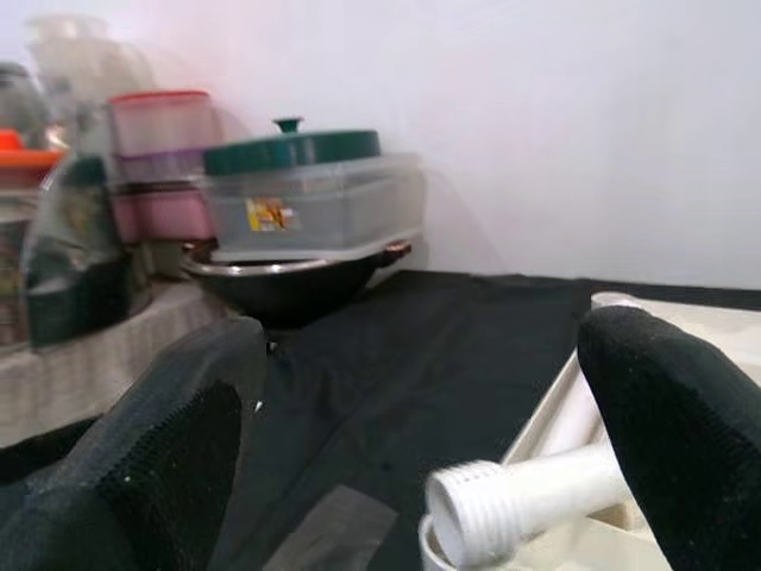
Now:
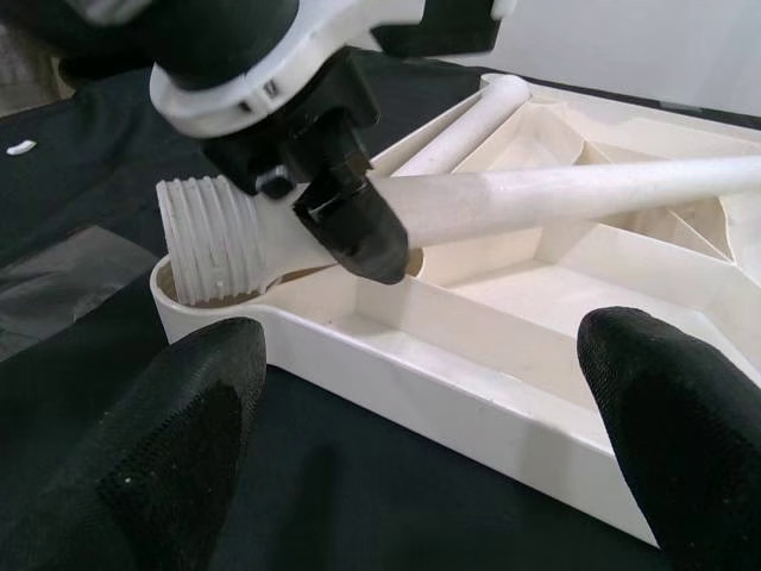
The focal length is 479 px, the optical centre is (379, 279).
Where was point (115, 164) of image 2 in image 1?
[331, 424]
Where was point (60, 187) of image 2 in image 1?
[298, 450]
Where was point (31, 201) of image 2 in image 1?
[283, 466]
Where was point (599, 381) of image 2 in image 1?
on the gripper
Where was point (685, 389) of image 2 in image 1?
on the gripper
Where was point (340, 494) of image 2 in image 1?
out of view
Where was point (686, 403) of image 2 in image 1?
on the gripper
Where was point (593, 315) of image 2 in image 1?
on the gripper
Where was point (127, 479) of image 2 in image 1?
on the gripper
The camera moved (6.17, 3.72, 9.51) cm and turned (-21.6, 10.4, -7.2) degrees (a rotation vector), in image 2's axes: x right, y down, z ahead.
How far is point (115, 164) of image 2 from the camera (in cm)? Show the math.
In image 1: (331, 424)
Lens distortion: small
Without the rotation = (331, 424) rotated by (21.6, -10.4, 7.2) degrees = (237, 228)
Parallax in x = 237 − 115 = 122 px
Pixels from centre = 237 − 379 = -142 px
Depth = (focal length × move right − pixels from centre × move ahead) / parallax = (479 × 6.17 − (-142) × 9.51) / 122 = (2955.43 − (-1350.42)) / 122 = 4305.85 / 122 = 35.3 cm
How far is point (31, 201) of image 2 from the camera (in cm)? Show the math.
In image 1: (283, 466)
Lens distortion: small
Without the rotation = (283, 466) rotated by (21.6, -10.4, 7.2) degrees = (186, 263)
Parallax in x = 186 − 31 = 155 px
Pixels from centre = 186 − 379 = -193 px
Depth = (focal length × move right − pixels from centre × move ahead) / parallax = (479 × 6.17 − (-193) × 9.51) / 155 = (2955.43 − (-1835.43)) / 155 = 4790.86 / 155 = 30.9 cm
